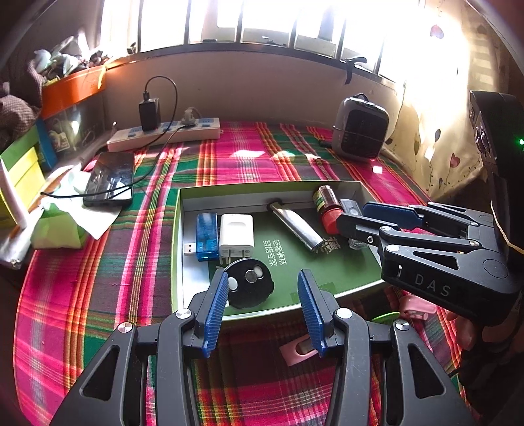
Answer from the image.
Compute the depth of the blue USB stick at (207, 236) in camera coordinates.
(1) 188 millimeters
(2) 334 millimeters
1
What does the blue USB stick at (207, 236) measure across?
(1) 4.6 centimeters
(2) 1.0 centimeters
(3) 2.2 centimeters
3
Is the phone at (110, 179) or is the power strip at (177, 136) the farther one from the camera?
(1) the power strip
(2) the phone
1
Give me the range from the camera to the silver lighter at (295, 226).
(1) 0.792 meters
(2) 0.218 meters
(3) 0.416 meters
2
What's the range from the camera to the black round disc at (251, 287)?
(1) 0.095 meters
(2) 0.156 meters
2
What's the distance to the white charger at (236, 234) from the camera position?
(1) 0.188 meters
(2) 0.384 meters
1
